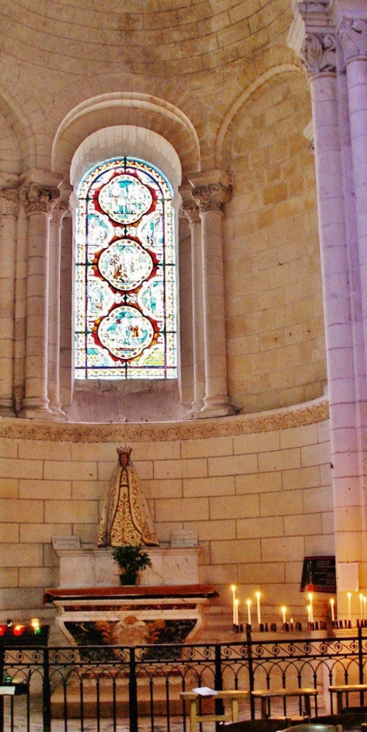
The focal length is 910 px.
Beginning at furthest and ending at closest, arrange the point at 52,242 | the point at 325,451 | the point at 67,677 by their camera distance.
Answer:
the point at 52,242, the point at 325,451, the point at 67,677

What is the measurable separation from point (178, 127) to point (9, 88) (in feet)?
11.4

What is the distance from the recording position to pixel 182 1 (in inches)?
718

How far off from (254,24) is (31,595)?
11.5 metres

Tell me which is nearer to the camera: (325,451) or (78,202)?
(325,451)

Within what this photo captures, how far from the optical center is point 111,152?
19700 mm

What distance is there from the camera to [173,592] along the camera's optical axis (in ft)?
42.2

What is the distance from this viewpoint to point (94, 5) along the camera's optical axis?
1828cm

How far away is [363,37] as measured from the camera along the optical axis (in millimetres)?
13349

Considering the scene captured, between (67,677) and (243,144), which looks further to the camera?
(243,144)

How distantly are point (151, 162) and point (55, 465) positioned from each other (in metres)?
7.18

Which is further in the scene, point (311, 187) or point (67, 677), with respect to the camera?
point (311, 187)

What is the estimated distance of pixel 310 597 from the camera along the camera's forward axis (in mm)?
11751

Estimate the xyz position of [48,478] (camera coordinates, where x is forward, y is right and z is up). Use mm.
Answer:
(16405, -2428, -2034)

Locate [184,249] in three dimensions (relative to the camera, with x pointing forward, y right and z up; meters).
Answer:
(18.86, 0.02, 2.41)

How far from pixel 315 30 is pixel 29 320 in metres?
7.23

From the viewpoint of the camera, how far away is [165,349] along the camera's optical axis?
1859 cm

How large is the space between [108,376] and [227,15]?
746 centimetres

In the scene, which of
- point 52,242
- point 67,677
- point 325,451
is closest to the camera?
point 67,677

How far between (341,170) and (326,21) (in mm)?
2394

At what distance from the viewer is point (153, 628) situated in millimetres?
12871

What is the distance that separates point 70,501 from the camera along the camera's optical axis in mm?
16457

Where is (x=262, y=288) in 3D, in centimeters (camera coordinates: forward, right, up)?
(1749, 152, 148)
